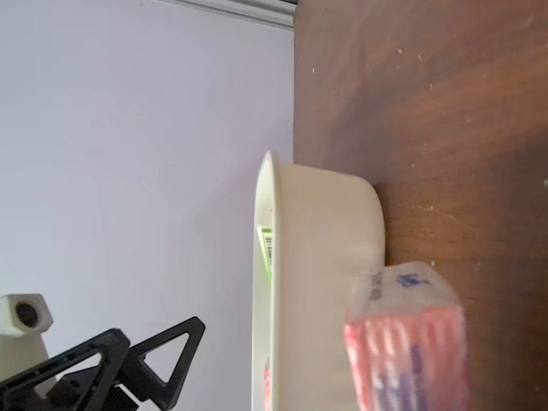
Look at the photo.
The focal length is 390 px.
* **point x=277, y=34 depth estimate:** 718 mm.
* **camera depth of point x=14, y=236:** 673 mm.
* **point-to-point distance point x=522, y=167–point x=327, y=222:** 110 mm.
* **more distant of point x=522, y=167 / point x=461, y=40:** Point x=461, y=40.
* **measured depth of point x=28, y=395:** 304 mm.
